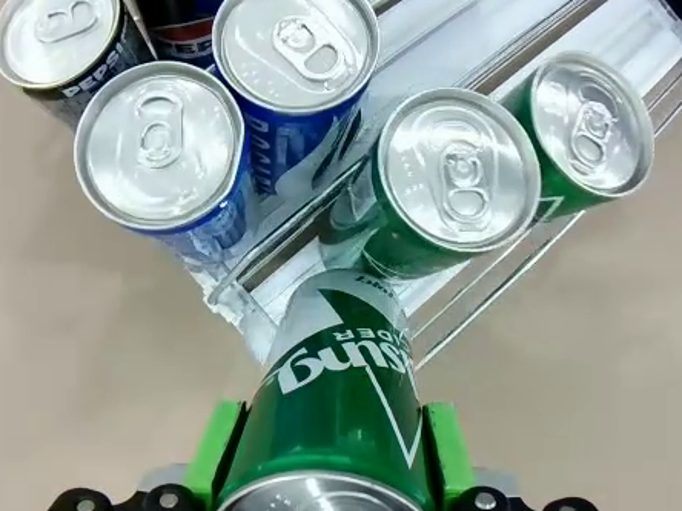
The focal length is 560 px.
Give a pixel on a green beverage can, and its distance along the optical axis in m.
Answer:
(335, 410), 0.114 m

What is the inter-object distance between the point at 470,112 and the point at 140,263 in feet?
0.656

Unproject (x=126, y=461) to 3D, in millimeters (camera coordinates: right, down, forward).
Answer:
(-119, 115, 279)

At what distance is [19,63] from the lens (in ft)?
0.554

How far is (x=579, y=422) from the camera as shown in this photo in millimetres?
307

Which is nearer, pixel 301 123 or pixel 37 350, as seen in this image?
pixel 301 123

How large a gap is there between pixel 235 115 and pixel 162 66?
0.029 m

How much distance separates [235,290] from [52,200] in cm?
12.0

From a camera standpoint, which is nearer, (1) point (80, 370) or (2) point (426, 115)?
(2) point (426, 115)

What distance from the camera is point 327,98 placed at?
160 millimetres

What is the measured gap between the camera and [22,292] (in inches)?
11.01

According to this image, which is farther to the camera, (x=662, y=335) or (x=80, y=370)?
(x=662, y=335)

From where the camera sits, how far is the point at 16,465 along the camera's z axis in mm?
271

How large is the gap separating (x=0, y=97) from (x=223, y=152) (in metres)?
0.228

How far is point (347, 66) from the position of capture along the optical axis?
0.162 m

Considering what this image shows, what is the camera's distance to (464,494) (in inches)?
4.05

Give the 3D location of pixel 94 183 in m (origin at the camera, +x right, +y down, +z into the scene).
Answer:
(-0.074, -0.022, 0.154)

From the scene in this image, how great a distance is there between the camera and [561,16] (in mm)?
323
